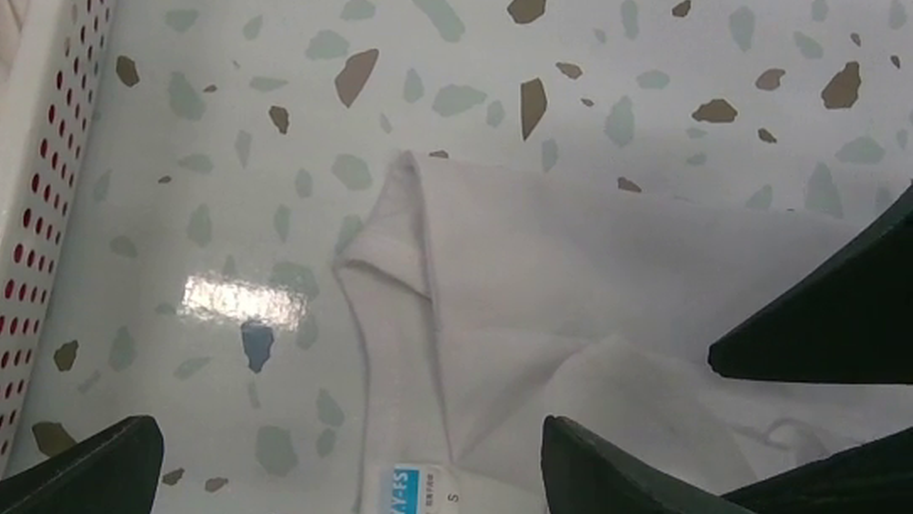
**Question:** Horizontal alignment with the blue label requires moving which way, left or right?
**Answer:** Right.

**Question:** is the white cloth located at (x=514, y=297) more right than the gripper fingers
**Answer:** Yes.

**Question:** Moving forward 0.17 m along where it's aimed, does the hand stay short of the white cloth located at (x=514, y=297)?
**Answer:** No.

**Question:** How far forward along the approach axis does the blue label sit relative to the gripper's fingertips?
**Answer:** About 0.044 m.

